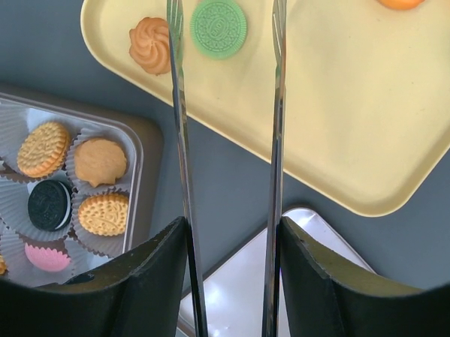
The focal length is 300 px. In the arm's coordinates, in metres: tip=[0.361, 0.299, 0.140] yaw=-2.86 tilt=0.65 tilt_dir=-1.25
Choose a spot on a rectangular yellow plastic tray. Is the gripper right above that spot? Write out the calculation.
Rectangular yellow plastic tray: pixel (385, 84)
Spot straight below the gripper: (238, 175)
Error right in the picture ~ 0.119 m
Error up in the picture ~ 0.080 m
Picture right, in the arm's axes = (cos(yaw), sin(yaw)) = (cos(-2.86), sin(-2.86)) = (-0.961, -0.278)
Picture up, in the arm's axes = (-sin(yaw), cos(yaw)) = (0.278, -0.961)
Move = error right * picture right + error up * picture up = 0.119 * (-0.961, -0.278) + 0.080 * (0.278, -0.961) = (-0.092, -0.110) m
New position = tip + move = (0.361, 0.299) + (-0.092, -0.110) = (0.269, 0.189) m
Length of the move = sqrt((-0.092)**2 + (-0.110)**2) = 0.143 m
Lined up (within 0.02 m)? 0.143 >= 0.02, so no
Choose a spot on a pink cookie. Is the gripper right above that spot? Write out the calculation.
Pink cookie: pixel (50, 260)
Spot straight below the gripper: (238, 175)
Error right in the picture ~ -0.173 m
Error up in the picture ~ -0.080 m
Picture right, in the arm's axes = (cos(yaw), sin(yaw)) = (cos(-2.86), sin(-2.86)) = (-0.961, -0.278)
Picture up, in the arm's axes = (-sin(yaw), cos(yaw)) = (0.278, -0.961)
Move = error right * picture right + error up * picture up = -0.173 * (-0.961, -0.278) + (-0.080) * (0.278, -0.961) = (0.144, 0.125) m
New position = tip + move = (0.361, 0.299) + (0.144, 0.125) = (0.505, 0.424) m
Length of the move = sqrt(0.144**2 + 0.125**2) = 0.191 m
Lined up (within 0.02 m)? 0.191 >= 0.02, so no
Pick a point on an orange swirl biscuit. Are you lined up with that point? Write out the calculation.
Orange swirl biscuit: pixel (149, 37)
Spot straight below the gripper: (238, 175)
Error right in the picture ~ -0.069 m
Error up in the picture ~ 0.111 m
Picture right, in the arm's axes = (cos(yaw), sin(yaw)) = (cos(-2.86), sin(-2.86)) = (-0.961, -0.278)
Picture up, in the arm's axes = (-sin(yaw), cos(yaw)) = (0.278, -0.961)
Move = error right * picture right + error up * picture up = -0.069 * (-0.961, -0.278) + 0.111 * (0.278, -0.961) = (0.097, -0.087) m
New position = tip + move = (0.361, 0.299) + (0.097, -0.087) = (0.458, 0.212) m
Length of the move = sqrt(0.097**2 + (-0.087)**2) = 0.130 m
Lined up (within 0.02 m)? 0.130 >= 0.02, so no
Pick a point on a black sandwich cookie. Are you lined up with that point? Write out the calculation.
Black sandwich cookie: pixel (49, 200)
Spot straight below the gripper: (238, 175)
Error right in the picture ~ -0.167 m
Error up in the picture ~ -0.022 m
Picture right, in the arm's axes = (cos(yaw), sin(yaw)) = (cos(-2.86), sin(-2.86)) = (-0.961, -0.278)
Picture up, in the arm's axes = (-sin(yaw), cos(yaw)) = (0.278, -0.961)
Move = error right * picture right + error up * picture up = -0.167 * (-0.961, -0.278) + (-0.022) * (0.278, -0.961) = (0.154, 0.068) m
New position = tip + move = (0.361, 0.299) + (0.154, 0.068) = (0.515, 0.367) m
Length of the move = sqrt(0.154**2 + 0.068**2) = 0.168 m
Lined up (within 0.02 m)? 0.168 >= 0.02, so no
